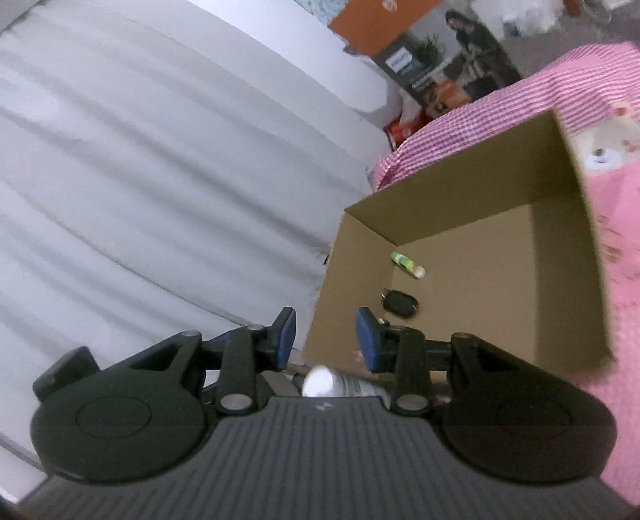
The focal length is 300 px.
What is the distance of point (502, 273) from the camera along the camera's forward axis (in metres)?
0.30

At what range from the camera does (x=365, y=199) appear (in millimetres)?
401

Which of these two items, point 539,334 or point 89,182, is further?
point 89,182

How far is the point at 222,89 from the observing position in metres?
1.25

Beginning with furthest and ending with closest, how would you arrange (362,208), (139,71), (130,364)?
(139,71) → (362,208) → (130,364)

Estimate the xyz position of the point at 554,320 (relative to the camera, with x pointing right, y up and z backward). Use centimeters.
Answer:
(22.4, -7.0, -22.6)

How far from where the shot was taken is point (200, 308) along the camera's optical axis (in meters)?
1.08

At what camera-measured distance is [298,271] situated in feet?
4.41

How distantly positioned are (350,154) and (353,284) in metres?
1.32

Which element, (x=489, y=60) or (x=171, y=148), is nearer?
(x=489, y=60)

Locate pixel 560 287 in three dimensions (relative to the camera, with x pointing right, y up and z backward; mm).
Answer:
(238, -40, -234)

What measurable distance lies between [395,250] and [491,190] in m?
0.19

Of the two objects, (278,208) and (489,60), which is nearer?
(489,60)

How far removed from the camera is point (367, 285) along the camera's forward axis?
421 mm

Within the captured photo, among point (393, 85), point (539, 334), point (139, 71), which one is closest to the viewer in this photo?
point (539, 334)

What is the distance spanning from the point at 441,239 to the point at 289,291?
971mm

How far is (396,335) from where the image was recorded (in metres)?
0.10

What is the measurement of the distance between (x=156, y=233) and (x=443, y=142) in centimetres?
103.2

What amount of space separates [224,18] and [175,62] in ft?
1.06

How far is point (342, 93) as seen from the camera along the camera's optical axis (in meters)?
1.35

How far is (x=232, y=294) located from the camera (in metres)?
1.16

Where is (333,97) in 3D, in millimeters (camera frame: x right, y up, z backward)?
(34, 728, -1314)

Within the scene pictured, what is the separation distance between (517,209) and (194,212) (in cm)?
112.2
